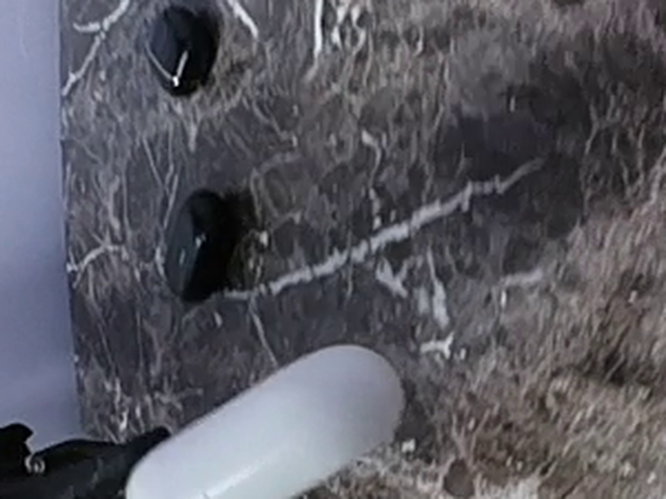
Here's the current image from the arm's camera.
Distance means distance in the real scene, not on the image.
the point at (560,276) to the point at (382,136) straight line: 0.10 m
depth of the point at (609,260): 0.21 m
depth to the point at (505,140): 0.24 m
